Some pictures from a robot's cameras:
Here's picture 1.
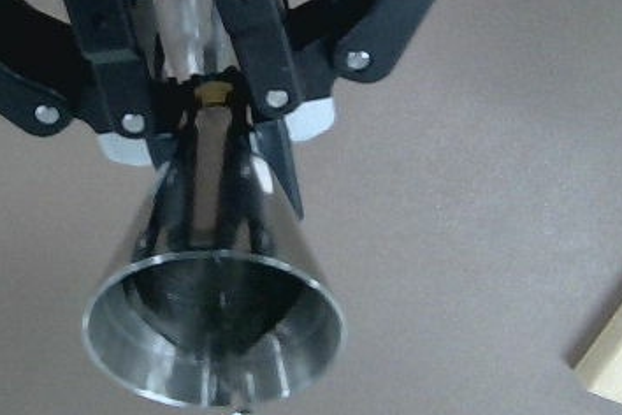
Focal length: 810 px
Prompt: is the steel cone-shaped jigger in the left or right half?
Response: left

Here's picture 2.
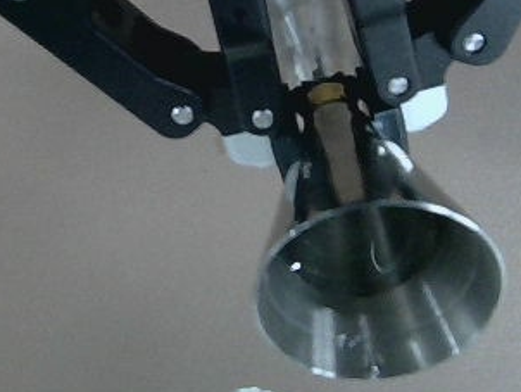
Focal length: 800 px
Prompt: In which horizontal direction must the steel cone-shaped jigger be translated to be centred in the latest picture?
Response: left

